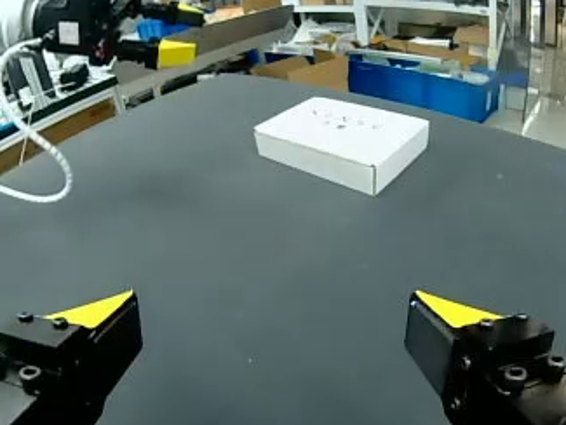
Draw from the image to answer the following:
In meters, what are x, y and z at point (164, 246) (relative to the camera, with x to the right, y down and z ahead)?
(-0.128, 0.038, 0.385)

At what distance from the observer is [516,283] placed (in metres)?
0.270

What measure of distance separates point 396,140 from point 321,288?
221 mm

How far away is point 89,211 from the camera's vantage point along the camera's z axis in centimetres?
46.3

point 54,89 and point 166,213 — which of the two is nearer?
point 166,213

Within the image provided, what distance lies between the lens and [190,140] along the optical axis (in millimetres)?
606

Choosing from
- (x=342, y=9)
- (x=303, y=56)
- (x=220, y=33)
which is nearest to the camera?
(x=220, y=33)

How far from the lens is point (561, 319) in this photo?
0.747 ft

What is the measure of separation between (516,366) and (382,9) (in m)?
3.276

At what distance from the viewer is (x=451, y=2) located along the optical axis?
209.4 centimetres

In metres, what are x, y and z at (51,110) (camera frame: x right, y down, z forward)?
(-0.914, -0.378, 1.199)

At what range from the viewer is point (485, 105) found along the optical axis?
1.991m

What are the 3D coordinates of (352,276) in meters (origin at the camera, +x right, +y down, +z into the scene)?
(0.061, 0.056, 0.317)

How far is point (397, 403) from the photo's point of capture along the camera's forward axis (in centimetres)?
21.6

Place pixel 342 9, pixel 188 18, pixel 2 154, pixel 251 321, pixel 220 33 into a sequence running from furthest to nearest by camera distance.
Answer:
pixel 342 9 → pixel 220 33 → pixel 2 154 → pixel 188 18 → pixel 251 321

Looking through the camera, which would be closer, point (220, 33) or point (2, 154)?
point (2, 154)

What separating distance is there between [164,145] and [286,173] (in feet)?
0.844

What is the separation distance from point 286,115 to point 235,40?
1.913 m

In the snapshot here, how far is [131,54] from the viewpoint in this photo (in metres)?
0.311

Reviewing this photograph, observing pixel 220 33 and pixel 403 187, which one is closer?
pixel 403 187

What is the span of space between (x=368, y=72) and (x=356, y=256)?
8.062 ft

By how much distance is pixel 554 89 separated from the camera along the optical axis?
233.7 centimetres

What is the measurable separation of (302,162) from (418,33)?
9.477 feet
